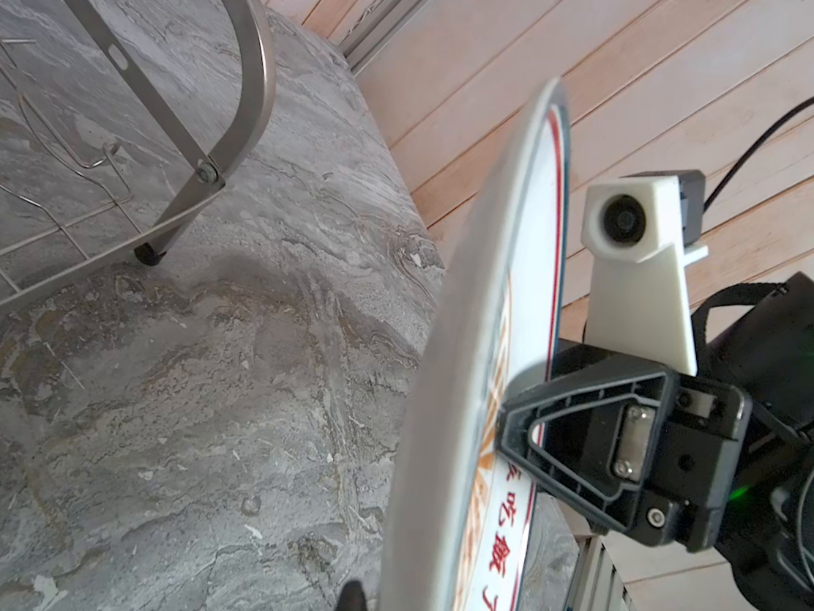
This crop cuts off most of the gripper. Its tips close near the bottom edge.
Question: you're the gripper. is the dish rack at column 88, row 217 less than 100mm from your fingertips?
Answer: No

